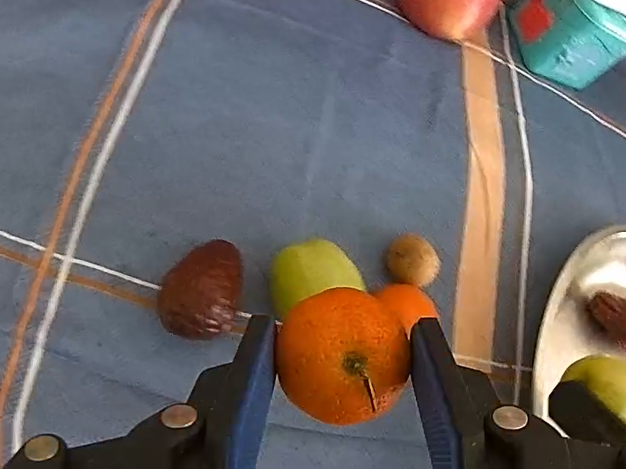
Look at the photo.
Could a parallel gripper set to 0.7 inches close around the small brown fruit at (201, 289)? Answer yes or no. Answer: No
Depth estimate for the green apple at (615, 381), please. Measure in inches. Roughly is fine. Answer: Estimated at 5 inches.
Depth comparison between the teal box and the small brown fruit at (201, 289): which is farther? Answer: the teal box
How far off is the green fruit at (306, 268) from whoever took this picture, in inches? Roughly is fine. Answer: Somewhere near 7 inches.
